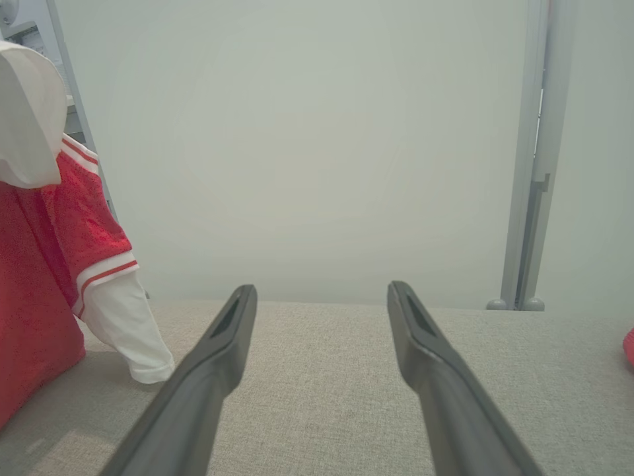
Estimate depth: the jersey @ (14, 264). Tell me briefly.
Answer: Close to 279 mm.
What's the range from the camera to the spot at pixel (480, 141)? Tell me briefly.
Answer: The depth is 614 mm.
The spot at pixel (265, 420) is how far from the camera? Tell me briefly.
Answer: It's about 262 mm away.
which of the spot at pixel (627, 305) and the spot at pixel (441, 396) does the camera see from farther away
Tell me briefly.
Answer: The spot at pixel (627, 305), by depth.
Am I right that the spot at pixel (506, 342) is closer to the camera than the spot at pixel (206, 264), or not? True or false?
Answer: True.
